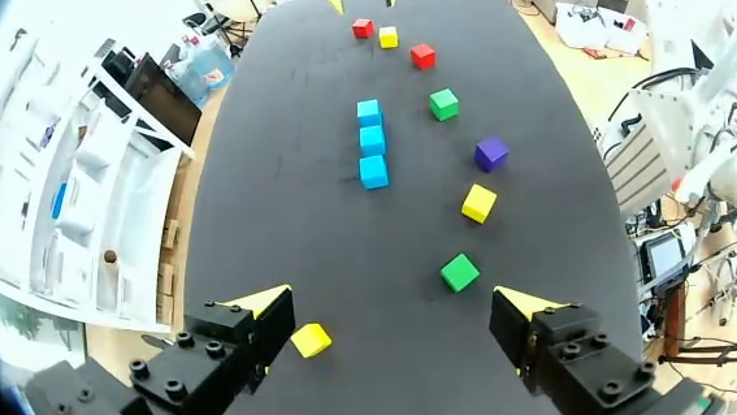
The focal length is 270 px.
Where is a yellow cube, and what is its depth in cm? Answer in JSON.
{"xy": [477, 204], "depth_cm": 30.2}
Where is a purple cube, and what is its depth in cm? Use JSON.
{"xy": [491, 152], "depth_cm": 32.5}
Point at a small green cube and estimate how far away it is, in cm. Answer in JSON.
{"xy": [460, 272], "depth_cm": 27.7}
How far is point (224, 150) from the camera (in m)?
0.444
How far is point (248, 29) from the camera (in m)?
2.084
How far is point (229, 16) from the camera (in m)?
1.450
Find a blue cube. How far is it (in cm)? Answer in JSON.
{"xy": [373, 168], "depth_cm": 34.2}
